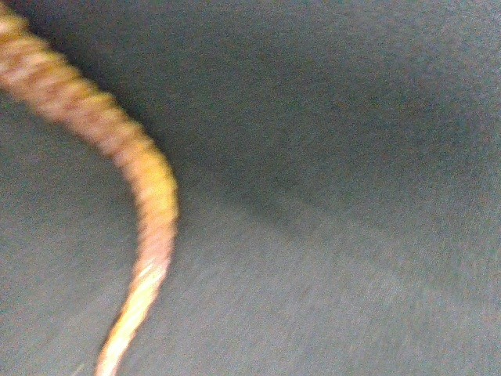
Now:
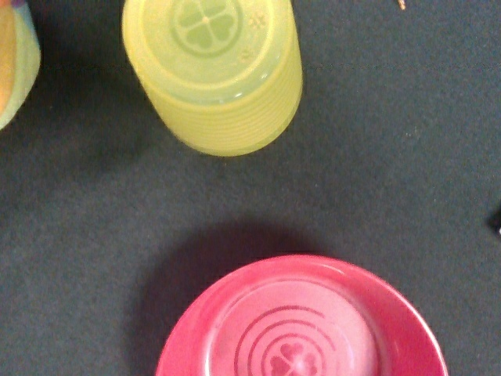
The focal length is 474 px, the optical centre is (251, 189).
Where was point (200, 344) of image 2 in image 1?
out of view
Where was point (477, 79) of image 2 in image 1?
out of view
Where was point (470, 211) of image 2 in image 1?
out of view
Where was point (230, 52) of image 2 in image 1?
out of view
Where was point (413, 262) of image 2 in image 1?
out of view
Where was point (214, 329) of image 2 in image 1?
out of view
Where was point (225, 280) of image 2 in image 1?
out of view
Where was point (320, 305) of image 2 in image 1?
out of view
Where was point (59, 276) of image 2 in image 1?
out of view
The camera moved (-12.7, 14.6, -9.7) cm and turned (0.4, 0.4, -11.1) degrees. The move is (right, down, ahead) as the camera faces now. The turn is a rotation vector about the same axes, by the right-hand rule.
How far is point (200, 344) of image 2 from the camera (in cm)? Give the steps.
Same point in image 1: out of view, so can't triangulate
Depth ≈ 22.2 cm
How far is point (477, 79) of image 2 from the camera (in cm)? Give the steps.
Same point in image 1: out of view, so can't triangulate
Depth ≈ 23.4 cm
